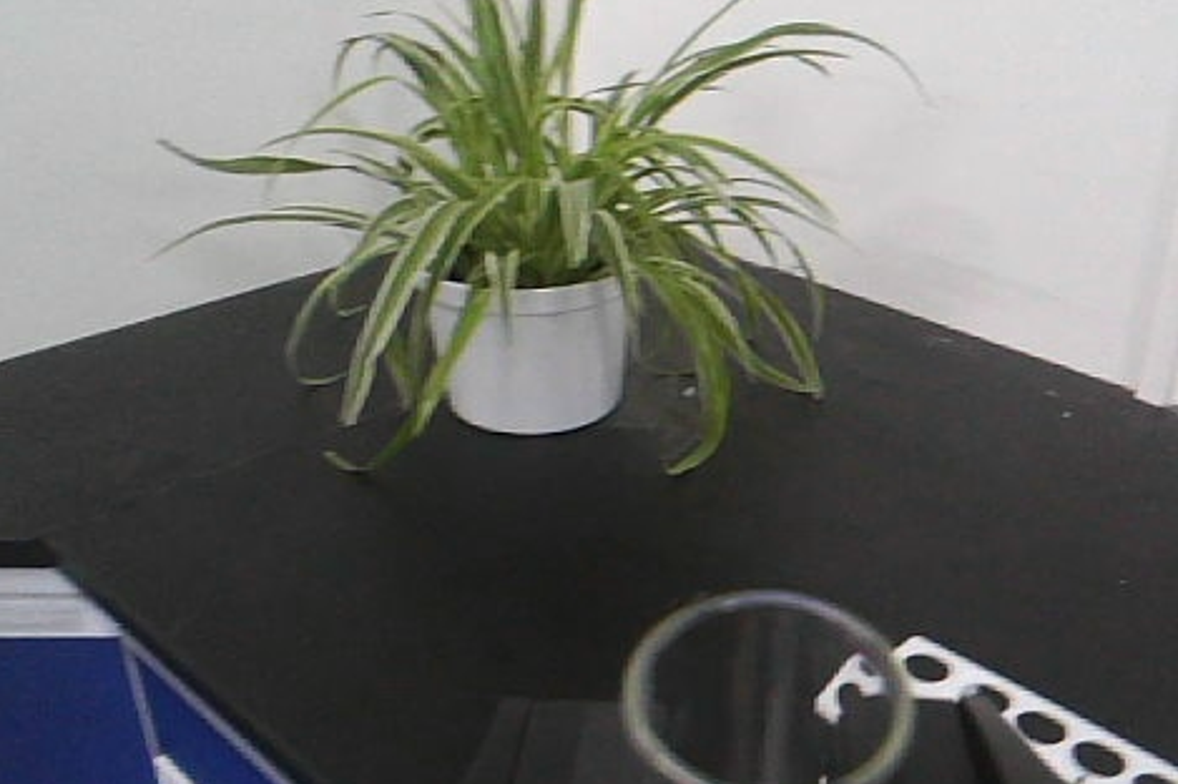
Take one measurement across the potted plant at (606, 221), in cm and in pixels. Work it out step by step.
Actual span ≈ 52.9 cm
Edges: (265, 150), (806, 263)
Apparent span = √((806 - 265)² + (263 - 150)²) = 553 px
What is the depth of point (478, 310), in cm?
83.9
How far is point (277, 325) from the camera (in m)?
1.131
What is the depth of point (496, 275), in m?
0.805
